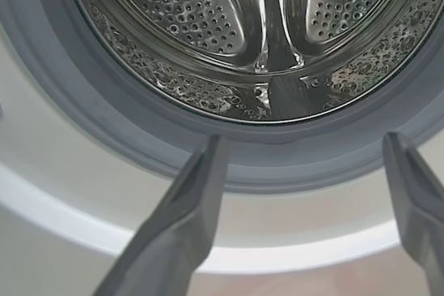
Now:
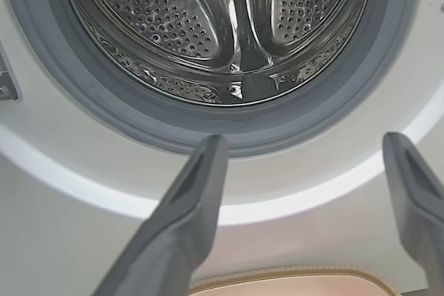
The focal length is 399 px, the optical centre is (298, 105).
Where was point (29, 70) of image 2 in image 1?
[11, 79]
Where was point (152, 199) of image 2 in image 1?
hidden
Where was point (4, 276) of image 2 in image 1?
out of view
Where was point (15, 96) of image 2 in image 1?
out of view
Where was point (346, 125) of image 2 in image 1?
hidden
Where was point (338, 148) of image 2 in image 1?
hidden
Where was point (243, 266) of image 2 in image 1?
out of view
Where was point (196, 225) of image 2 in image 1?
on the gripper
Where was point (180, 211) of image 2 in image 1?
on the gripper
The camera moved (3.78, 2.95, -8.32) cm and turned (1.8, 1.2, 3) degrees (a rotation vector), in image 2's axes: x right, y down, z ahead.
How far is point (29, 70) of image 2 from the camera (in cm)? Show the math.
Match in image 1: (11, 79)
Lens distortion: too large to triangulate
Estimated depth ≈ 31.8 cm
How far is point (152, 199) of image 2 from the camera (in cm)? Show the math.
Match in image 1: hidden, so can't triangulate
Estimated depth ≈ 39.7 cm
